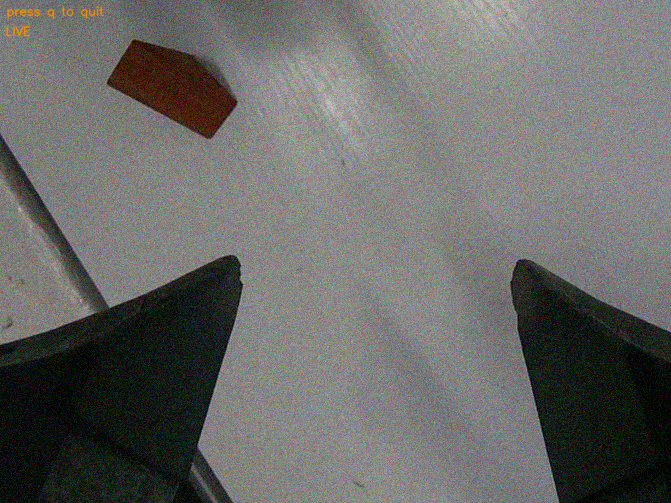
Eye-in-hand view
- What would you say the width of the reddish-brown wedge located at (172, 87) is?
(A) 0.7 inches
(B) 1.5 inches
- B
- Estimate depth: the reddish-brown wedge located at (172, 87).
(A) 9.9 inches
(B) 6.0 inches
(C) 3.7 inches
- A
